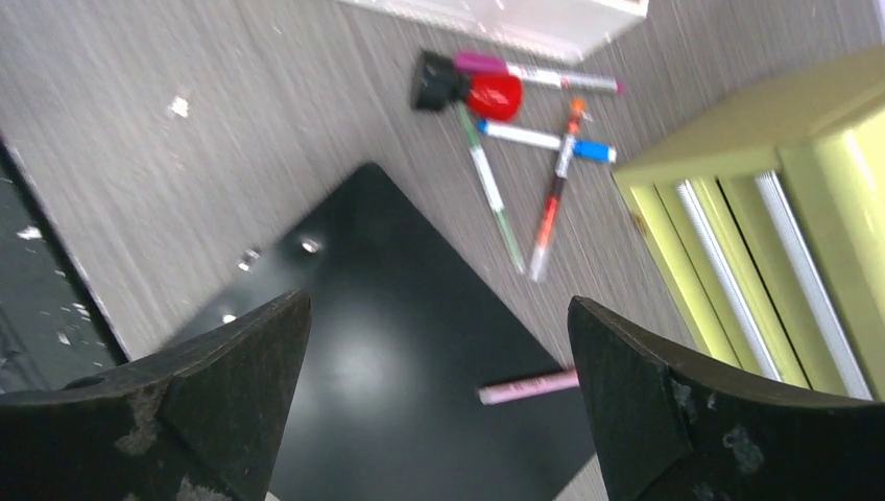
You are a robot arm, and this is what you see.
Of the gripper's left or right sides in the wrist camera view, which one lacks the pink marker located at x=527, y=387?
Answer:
left
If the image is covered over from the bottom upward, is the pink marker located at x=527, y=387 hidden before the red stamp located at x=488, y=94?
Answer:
yes
